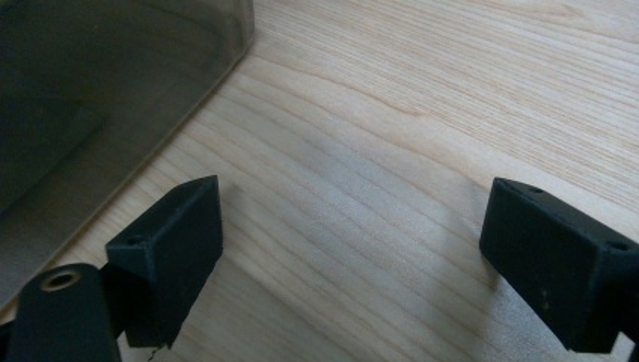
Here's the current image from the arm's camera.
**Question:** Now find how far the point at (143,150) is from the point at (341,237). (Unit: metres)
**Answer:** Approx. 0.077 m.

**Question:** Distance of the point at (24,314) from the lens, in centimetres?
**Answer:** Approx. 5.0 cm.

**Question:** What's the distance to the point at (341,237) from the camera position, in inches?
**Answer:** Approx. 4.0 in.

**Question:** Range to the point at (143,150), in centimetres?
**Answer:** Approx. 11.7 cm.

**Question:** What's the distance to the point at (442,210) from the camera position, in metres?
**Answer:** Approx. 0.106 m.

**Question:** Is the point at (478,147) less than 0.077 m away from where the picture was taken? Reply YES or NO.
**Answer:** NO.

